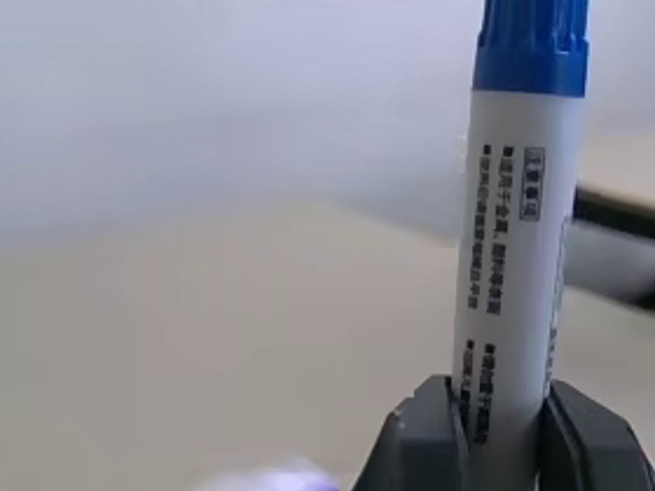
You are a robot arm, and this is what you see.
Give the 3D distance separating the spot at (1, 94) and the spot at (338, 220).
~1.4 feet
the spot at (286, 122) vs the spot at (1, 94), which is further away
The spot at (286, 122)
Say which is more distant from the camera: the spot at (642, 54) or the spot at (415, 272).
The spot at (642, 54)
Roughly how much farther back than the spot at (36, 260) is the spot at (338, 220)?
~0.6 feet
Estimate how far the spot at (642, 54) lies from the spot at (415, 272) in the physical scene.
~4.0 feet
Please verify whether the lens is less than 9 feet from the spot at (274, 195). (yes/no)
Yes
